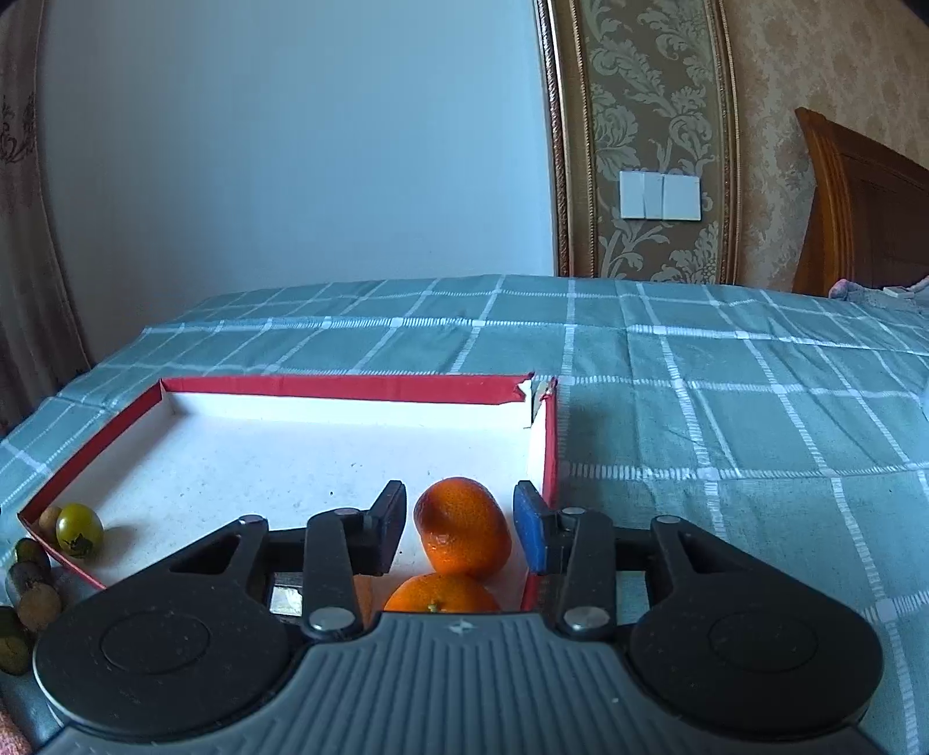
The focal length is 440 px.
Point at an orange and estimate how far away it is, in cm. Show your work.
Location: (459, 520)
Endpoints: (423, 544), (502, 515)
Span in pixels = sqrt((502 - 423)**2 + (544 - 515)**2) = 84 px
Actual span ~ 3.2 cm
Distance = focal length * actual span / span in pixels = 440 * 3.2 / 84 = 16.8 cm
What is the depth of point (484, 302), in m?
0.488
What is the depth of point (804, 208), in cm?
72.9
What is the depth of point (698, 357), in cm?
33.4
